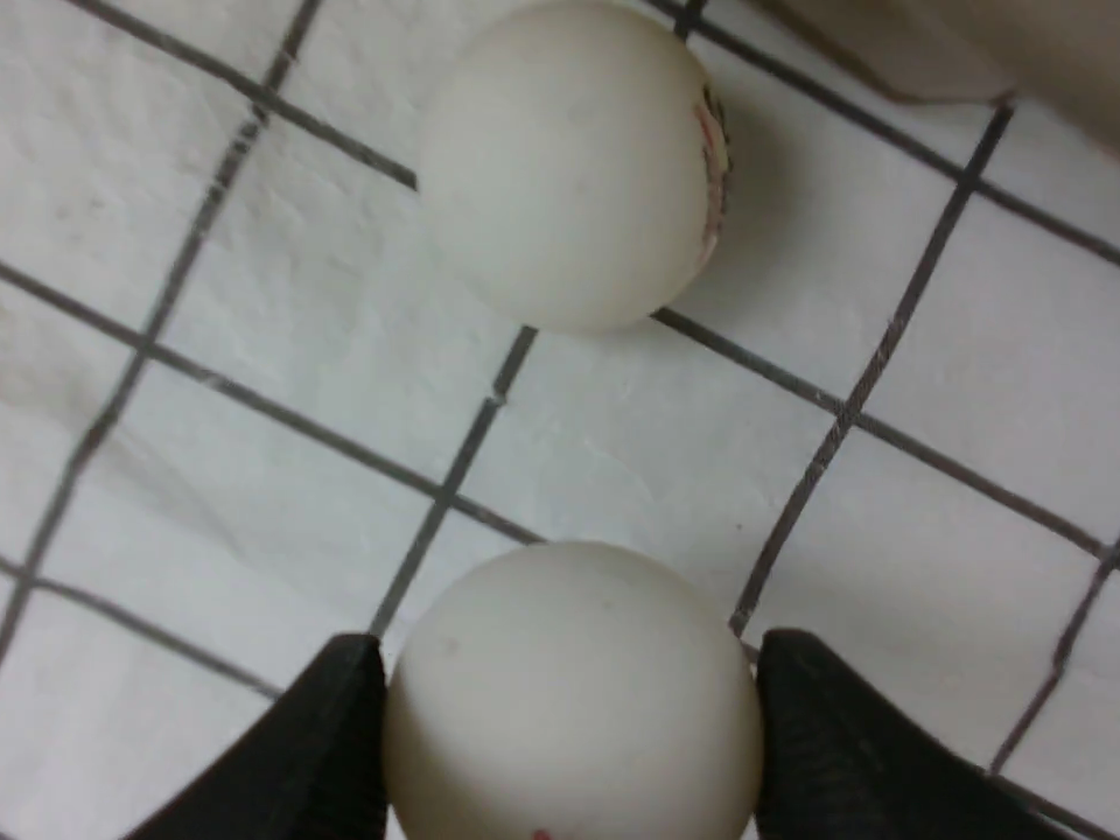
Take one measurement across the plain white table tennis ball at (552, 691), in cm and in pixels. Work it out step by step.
Physical span: about 3.7 cm
Endpoints: (389, 691), (755, 691)
Apparent span = 755 - 389 = 366 px
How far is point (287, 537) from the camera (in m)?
0.156
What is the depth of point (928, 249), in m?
0.159
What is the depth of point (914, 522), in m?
0.162
